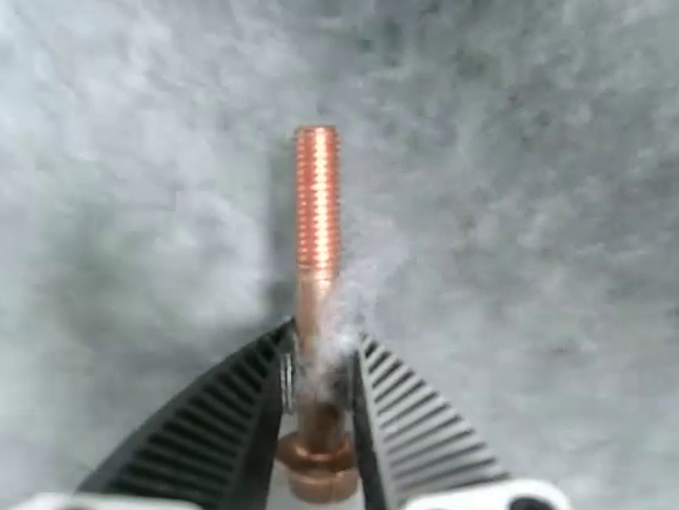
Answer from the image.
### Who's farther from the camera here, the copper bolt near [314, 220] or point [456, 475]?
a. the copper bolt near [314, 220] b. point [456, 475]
a.

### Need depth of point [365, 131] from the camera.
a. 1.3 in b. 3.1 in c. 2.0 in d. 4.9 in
d.

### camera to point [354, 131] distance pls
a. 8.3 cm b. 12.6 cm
b.

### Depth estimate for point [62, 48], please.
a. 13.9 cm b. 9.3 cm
a.

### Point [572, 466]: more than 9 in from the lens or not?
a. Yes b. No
b.

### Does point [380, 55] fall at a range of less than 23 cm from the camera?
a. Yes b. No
a.

